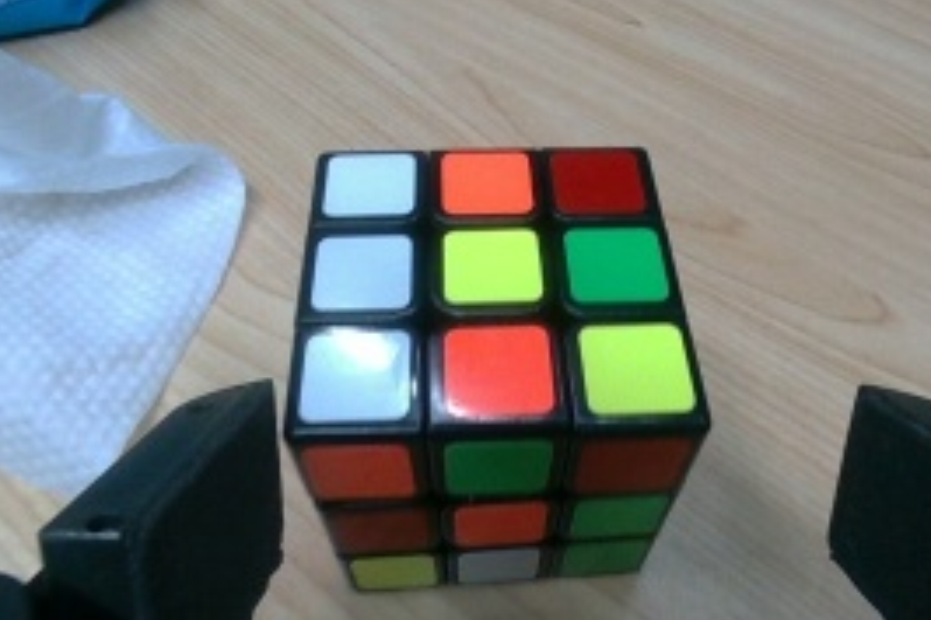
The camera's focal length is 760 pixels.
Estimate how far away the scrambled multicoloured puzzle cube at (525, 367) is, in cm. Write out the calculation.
Real size ≈ 4.8 cm
Endpoints: (291, 372), (693, 365)
Size in pixels = √((693 − 291)² + (372 − 365)²) = 402 px
Distance = focal length × real size ÷ size in pixels = 760 × 4.8 ÷ 402 = 9.1 cm
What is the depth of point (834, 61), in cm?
23.8
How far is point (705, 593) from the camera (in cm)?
14.3
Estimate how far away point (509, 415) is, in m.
0.10
